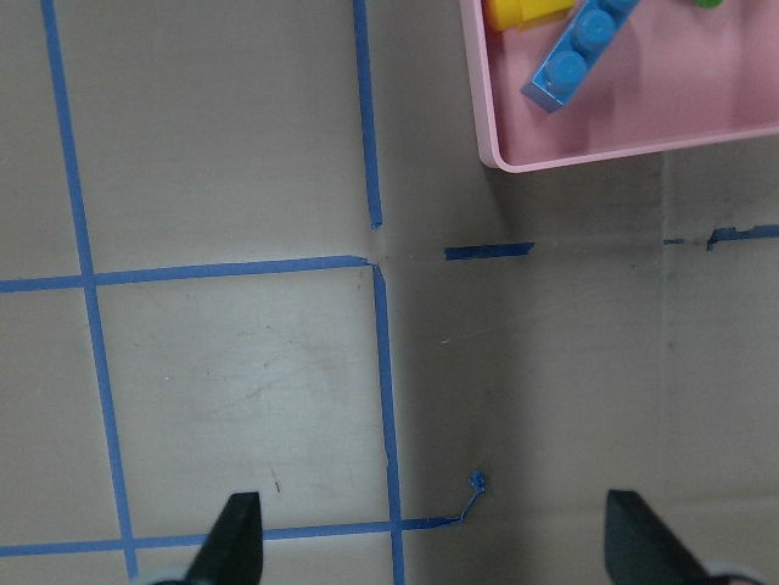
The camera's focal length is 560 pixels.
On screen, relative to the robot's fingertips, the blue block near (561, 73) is higher.
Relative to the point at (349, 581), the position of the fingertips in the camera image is higher.
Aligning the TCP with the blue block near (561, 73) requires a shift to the right.
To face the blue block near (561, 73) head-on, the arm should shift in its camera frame up.
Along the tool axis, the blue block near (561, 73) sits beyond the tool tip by 250 millimeters.
